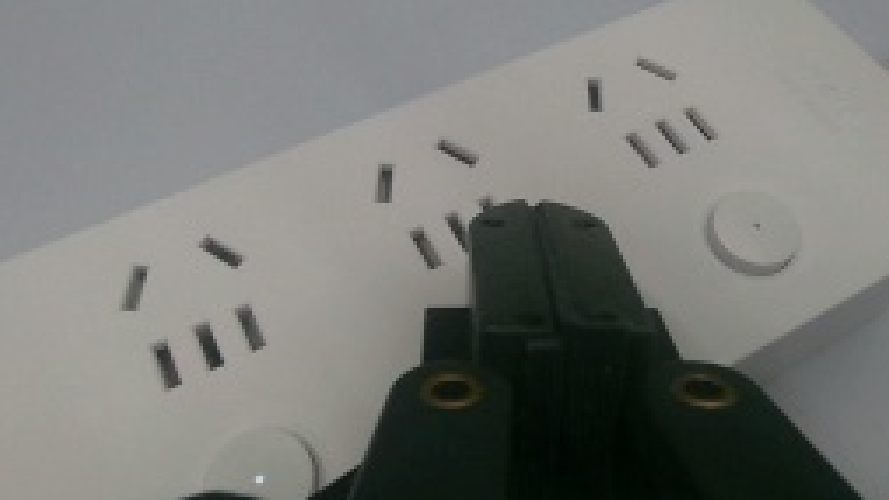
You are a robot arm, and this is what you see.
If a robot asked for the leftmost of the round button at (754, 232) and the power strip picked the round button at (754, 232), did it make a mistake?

yes

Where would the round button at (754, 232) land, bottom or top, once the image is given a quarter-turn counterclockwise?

top

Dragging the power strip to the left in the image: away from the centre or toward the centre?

away from the centre

